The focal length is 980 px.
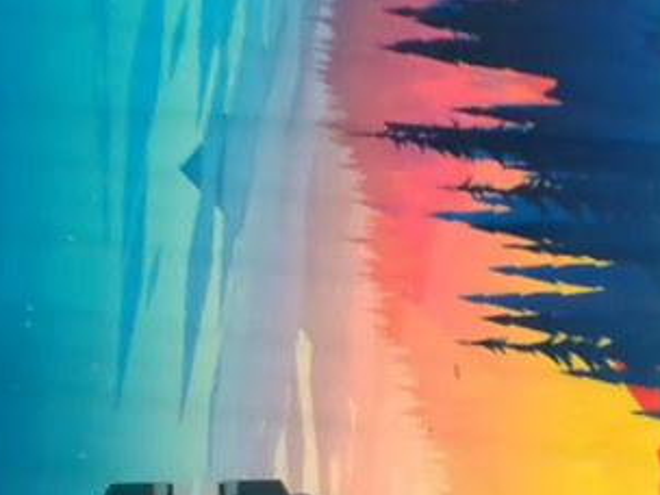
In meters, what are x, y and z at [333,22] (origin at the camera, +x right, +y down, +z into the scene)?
(0.002, -0.127, 0.559)

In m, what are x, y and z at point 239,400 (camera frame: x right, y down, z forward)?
(-0.048, 0.082, 0.524)

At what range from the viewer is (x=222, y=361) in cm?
52.5

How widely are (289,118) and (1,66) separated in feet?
0.53

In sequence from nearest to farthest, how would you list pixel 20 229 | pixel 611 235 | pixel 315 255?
1. pixel 20 229
2. pixel 315 255
3. pixel 611 235

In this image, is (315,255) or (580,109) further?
(580,109)

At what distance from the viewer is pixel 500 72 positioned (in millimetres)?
578

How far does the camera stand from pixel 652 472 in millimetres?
571

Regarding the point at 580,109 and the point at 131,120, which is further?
the point at 580,109

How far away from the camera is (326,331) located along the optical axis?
53.9 centimetres

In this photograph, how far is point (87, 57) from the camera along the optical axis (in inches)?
20.71

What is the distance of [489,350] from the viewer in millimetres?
558

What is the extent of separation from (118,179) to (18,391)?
0.411 feet

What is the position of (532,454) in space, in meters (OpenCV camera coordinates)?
(0.110, 0.113, 0.556)

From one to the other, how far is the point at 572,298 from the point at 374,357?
0.387 ft

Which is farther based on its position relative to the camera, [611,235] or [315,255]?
[611,235]

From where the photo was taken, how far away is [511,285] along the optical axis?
56.5 cm

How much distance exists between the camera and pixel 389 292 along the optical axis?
1.801 feet

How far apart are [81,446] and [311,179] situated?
7.51 inches

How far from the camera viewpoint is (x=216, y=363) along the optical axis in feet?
1.72

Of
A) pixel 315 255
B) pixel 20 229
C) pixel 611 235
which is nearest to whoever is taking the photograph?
pixel 20 229

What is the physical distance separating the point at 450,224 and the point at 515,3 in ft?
0.45

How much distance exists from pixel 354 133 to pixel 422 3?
0.09m
